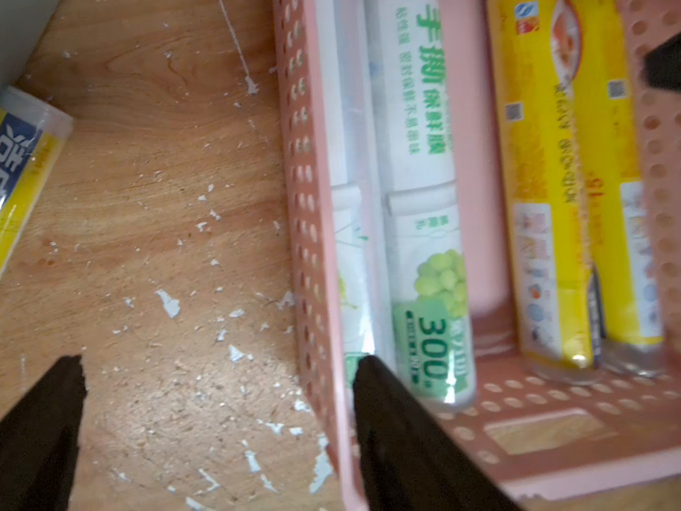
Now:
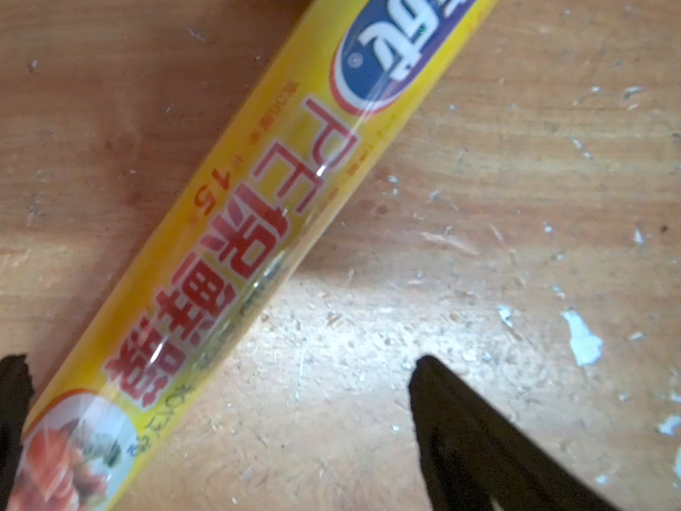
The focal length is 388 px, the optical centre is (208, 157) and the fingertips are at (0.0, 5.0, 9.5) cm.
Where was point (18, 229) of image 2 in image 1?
out of view
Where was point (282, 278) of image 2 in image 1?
out of view
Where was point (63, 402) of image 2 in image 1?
out of view
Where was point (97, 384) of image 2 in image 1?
out of view
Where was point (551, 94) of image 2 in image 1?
[122, 182]
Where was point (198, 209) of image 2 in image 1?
out of view
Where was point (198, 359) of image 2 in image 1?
out of view
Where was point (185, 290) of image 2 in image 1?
out of view
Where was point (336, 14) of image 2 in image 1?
out of view
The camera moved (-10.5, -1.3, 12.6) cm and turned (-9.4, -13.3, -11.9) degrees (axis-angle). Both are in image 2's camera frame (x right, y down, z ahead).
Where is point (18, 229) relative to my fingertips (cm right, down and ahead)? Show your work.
In image 1: out of view, so can't triangulate
Depth by eye ≈ 14.9 cm
Right of the camera ≈ -7.3 cm
Down from the camera ≈ 2.6 cm
From the fingertips = (right, down, depth) − fingertips = (-7.3, 2.6, 14.9) − (0.0, 5.0, 9.5) = (-7.3, -2.4, 5.4) cm
Would closing now pinch that exact spot? no
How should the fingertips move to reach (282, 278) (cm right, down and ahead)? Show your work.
In image 1: out of view, so can't triangulate
Depth by eye ≈ 10.7 cm
Right of the camera ≈ 2.0 cm
Down from the camera ≈ 3.1 cm
From the fingertips = (right, down, depth) − fingertips = (2.0, 3.1, 10.7) − (0.0, 5.0, 9.5) = (2.0, -1.9, 1.2) cm
Would closing now pinch that exact spot? no
